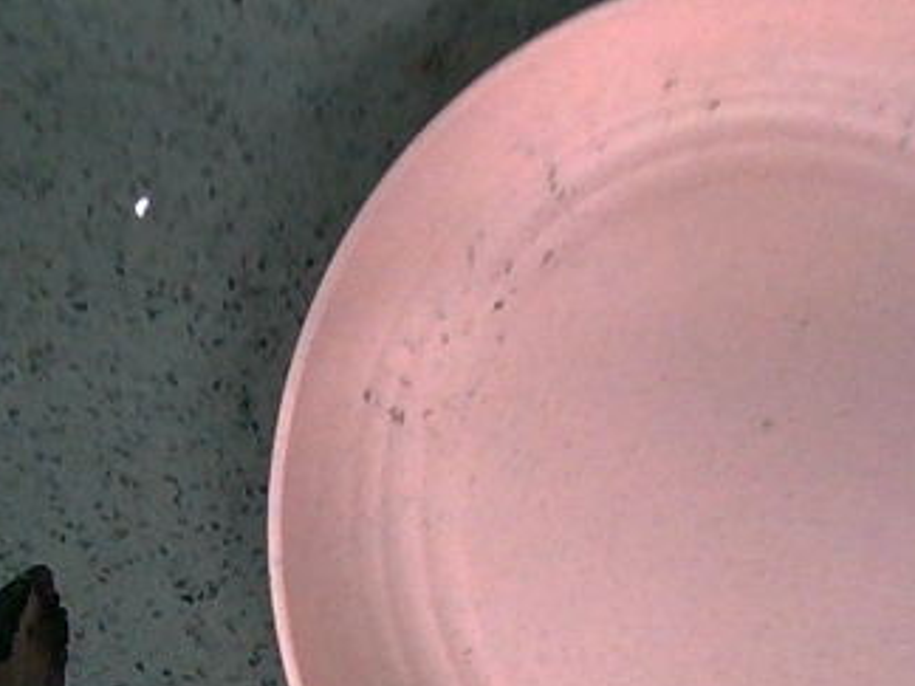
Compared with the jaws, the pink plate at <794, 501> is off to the right.
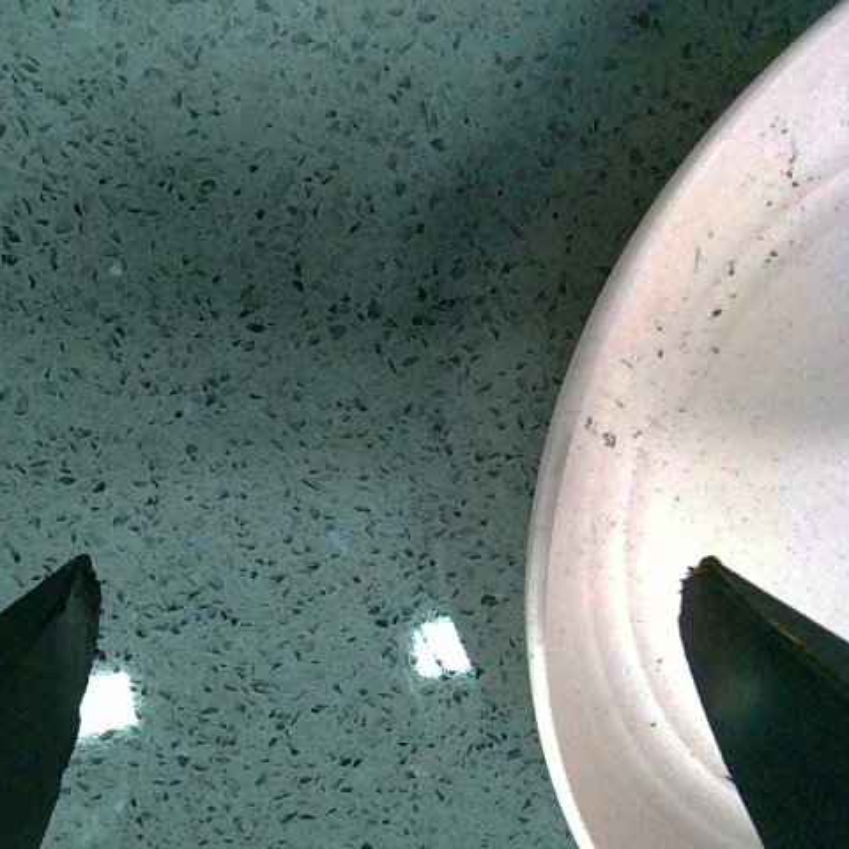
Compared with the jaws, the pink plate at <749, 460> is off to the right.
